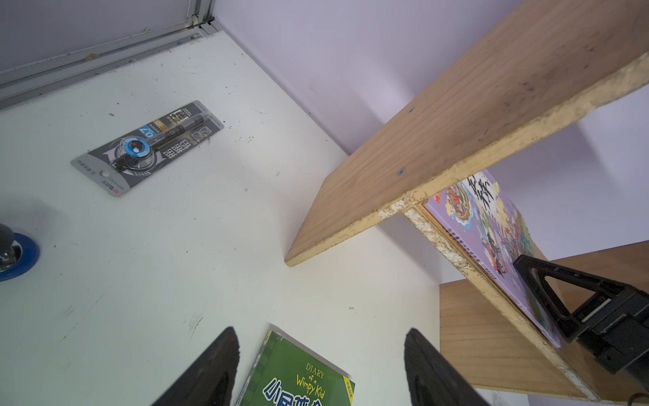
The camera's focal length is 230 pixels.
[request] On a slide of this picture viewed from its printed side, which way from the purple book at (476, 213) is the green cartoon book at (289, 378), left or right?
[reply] Left.
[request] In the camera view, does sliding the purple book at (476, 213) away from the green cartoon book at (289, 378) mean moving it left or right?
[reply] Right.
